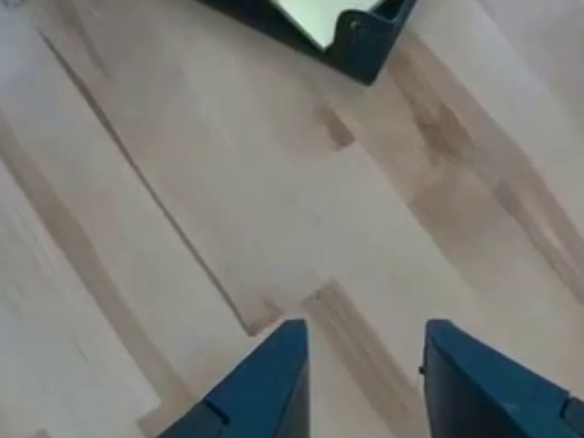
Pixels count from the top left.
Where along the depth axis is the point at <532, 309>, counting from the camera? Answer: Approx. 260mm
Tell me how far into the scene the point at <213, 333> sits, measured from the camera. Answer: Approx. 255mm
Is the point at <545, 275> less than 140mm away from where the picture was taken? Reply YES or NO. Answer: NO
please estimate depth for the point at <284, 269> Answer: Approx. 261mm
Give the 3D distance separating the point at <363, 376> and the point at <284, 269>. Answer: Approx. 56mm
